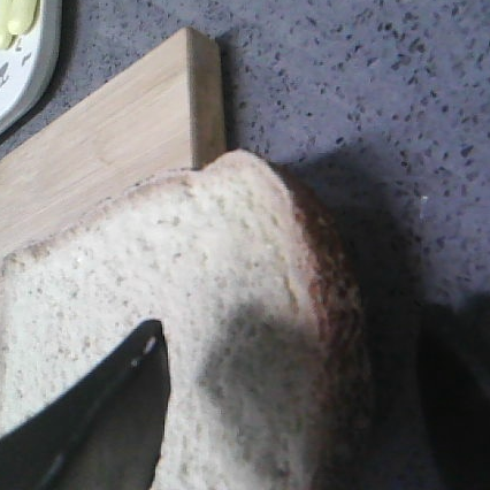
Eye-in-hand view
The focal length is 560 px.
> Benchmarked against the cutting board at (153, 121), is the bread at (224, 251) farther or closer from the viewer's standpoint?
closer
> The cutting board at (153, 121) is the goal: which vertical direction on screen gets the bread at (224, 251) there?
up
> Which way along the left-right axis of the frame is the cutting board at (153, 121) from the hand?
left
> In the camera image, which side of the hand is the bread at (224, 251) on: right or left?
left
